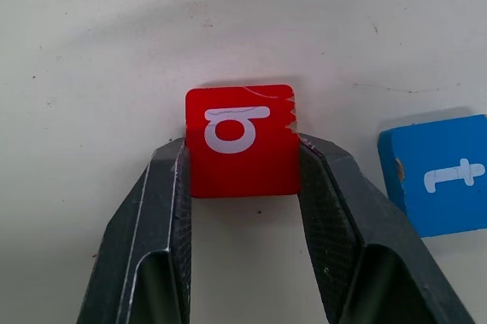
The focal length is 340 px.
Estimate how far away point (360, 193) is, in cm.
6.6
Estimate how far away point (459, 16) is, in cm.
11.2
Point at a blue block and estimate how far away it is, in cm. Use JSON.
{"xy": [434, 163], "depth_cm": 9.3}
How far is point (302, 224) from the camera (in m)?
0.100
